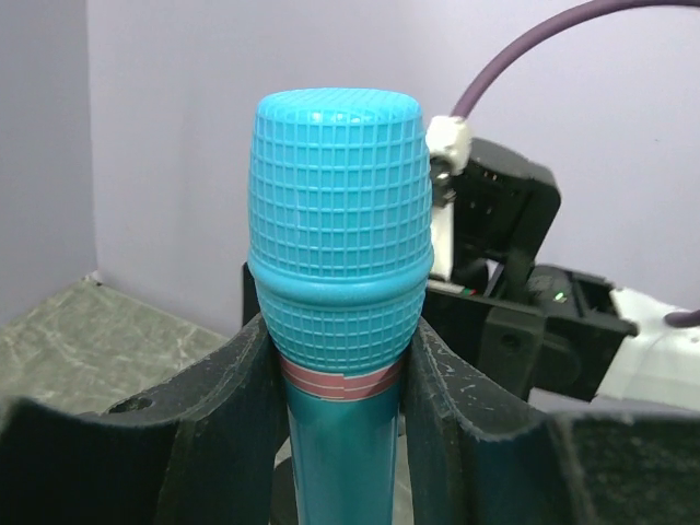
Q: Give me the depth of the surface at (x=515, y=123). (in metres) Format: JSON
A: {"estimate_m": 0.537}
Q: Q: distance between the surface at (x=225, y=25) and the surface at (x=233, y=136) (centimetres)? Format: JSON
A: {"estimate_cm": 13.5}
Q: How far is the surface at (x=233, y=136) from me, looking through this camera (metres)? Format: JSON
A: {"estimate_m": 0.648}
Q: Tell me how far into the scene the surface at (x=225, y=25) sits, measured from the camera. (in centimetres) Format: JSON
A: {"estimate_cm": 58.8}
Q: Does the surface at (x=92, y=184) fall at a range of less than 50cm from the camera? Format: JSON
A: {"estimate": false}
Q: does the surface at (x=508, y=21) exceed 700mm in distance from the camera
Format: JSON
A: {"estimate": false}
